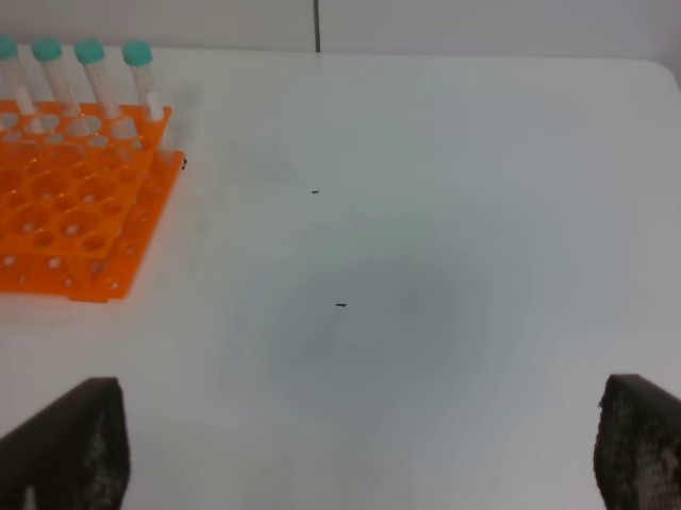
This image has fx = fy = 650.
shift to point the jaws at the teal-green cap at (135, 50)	Left by 14.2 cm; up by 2.8 cm.
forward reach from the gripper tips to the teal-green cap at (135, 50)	40.5 cm.
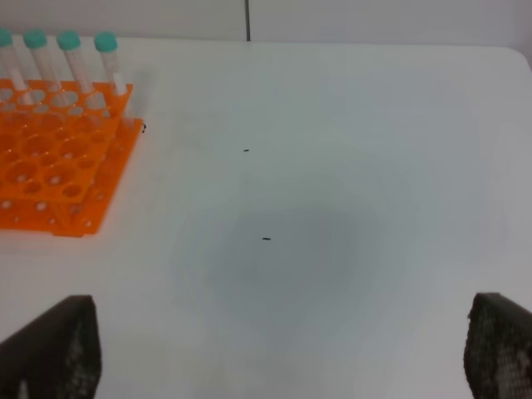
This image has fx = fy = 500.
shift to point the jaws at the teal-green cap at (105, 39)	Left by 14.2 cm; up by 2.8 cm.
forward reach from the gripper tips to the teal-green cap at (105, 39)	40.6 cm.
